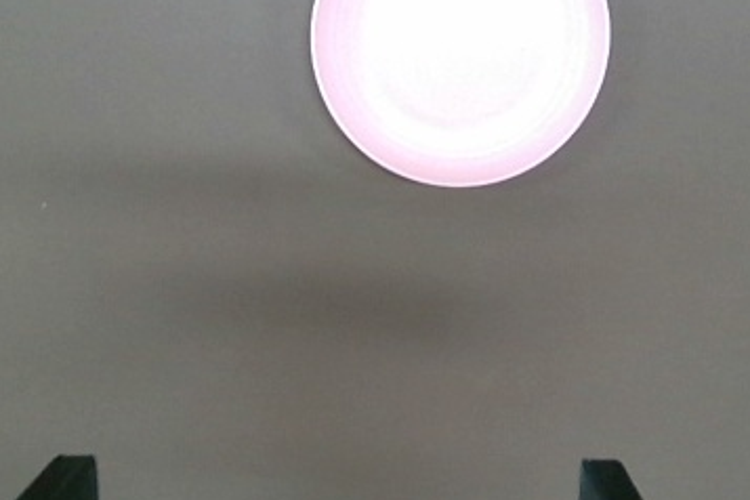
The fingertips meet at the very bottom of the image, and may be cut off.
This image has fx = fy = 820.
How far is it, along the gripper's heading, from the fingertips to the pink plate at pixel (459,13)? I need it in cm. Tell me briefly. About 40 centimetres.
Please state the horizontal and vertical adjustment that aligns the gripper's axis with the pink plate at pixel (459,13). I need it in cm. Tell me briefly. Move 5 centimetres right and 13 centimetres up.
